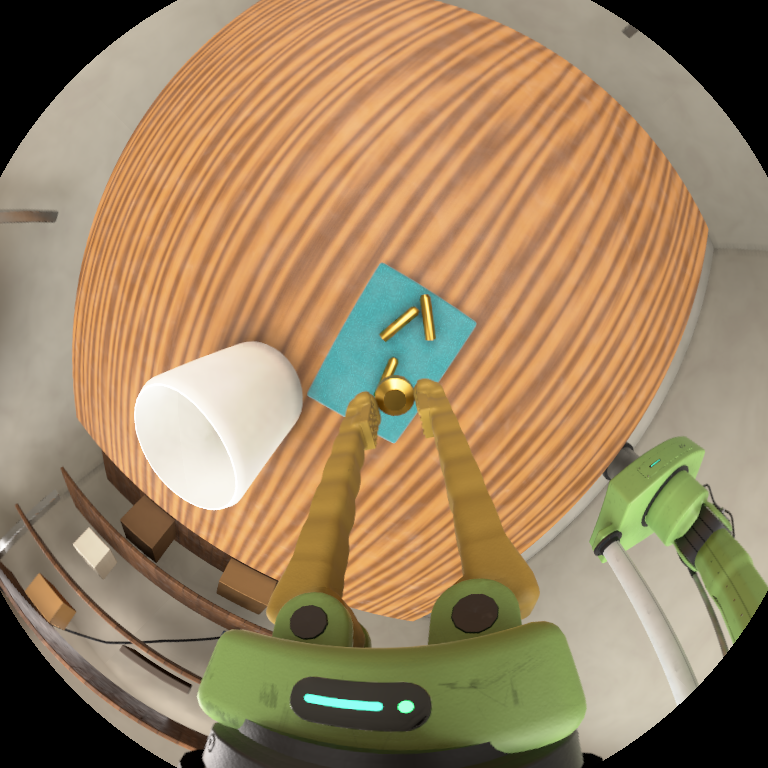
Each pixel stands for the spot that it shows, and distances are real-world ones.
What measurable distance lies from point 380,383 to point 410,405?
24mm

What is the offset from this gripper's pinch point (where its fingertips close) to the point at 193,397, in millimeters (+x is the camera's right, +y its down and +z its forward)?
(-192, 0, 35)

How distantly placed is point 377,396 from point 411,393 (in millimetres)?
22

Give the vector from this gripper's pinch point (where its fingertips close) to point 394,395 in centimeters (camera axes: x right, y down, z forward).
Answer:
(-0.2, -0.6, -0.9)

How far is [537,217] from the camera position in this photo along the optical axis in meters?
0.315

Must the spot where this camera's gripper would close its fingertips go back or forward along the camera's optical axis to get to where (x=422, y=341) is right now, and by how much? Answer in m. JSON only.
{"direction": "forward", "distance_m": 0.208}

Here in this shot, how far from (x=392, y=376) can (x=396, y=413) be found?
24mm

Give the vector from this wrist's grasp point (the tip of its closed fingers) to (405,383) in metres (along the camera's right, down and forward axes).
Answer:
(0.005, -0.014, -0.007)

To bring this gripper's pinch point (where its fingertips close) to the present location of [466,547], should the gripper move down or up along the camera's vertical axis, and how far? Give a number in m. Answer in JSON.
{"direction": "down", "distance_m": 0.027}

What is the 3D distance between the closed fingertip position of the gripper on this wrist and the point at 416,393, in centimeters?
1.8

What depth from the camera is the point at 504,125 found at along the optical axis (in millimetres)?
260

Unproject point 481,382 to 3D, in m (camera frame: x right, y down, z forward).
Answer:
(0.158, -0.002, 0.406)

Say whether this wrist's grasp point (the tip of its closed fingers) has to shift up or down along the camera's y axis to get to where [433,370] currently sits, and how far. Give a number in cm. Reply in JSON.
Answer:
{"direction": "up", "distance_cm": 3.4}

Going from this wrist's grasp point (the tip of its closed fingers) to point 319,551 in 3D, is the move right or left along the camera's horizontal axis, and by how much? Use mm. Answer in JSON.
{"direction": "left", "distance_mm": 27}

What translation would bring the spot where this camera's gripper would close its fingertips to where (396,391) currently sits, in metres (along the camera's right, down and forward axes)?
(-0.001, -0.009, -0.010)

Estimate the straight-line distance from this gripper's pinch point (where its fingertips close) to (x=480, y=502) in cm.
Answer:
11.0

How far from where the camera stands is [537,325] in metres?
0.372

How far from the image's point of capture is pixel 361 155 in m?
0.299

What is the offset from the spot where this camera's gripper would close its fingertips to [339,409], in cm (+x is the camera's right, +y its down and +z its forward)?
(-8.0, 2.8, 24.7)

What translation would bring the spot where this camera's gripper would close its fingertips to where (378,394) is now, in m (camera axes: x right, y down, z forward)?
(-0.012, -0.007, -0.005)
